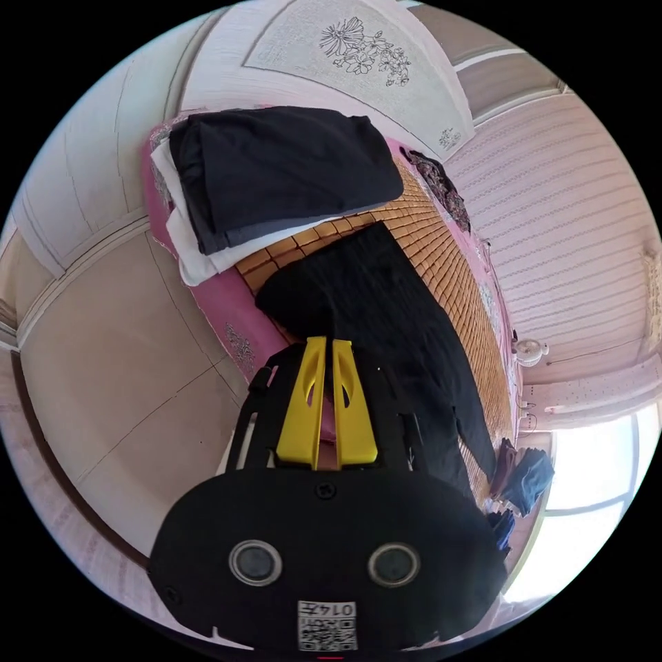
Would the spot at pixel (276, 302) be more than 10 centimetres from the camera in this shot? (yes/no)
Yes.

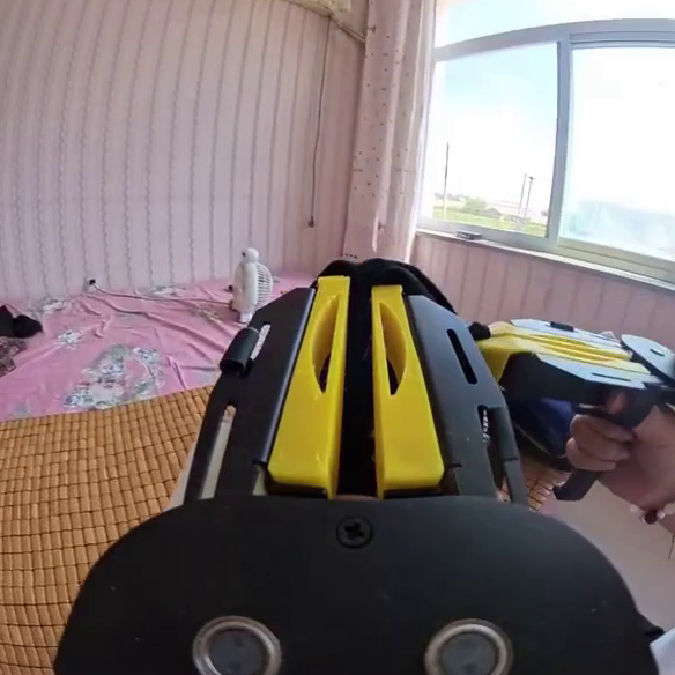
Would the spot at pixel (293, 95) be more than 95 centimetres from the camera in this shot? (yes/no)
Yes.

